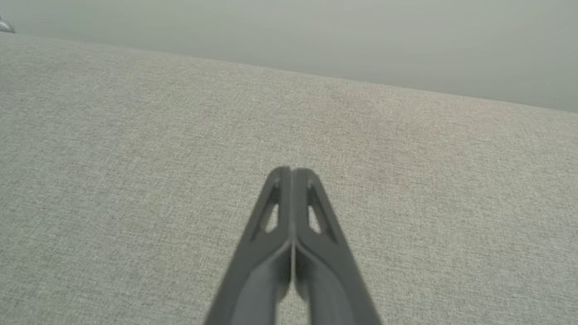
- far object the surface at (440,169) vs the surface at (8,2): the surface at (8,2)
- the surface at (370,36) ↔ the surface at (440,169) distance: 31.2cm
- depth order the surface at (44,272) vs the surface at (402,151) - farther: the surface at (402,151)
- larger camera distance the surface at (384,273) or the surface at (370,36): the surface at (370,36)
- the surface at (175,248) depth value: 23.8cm
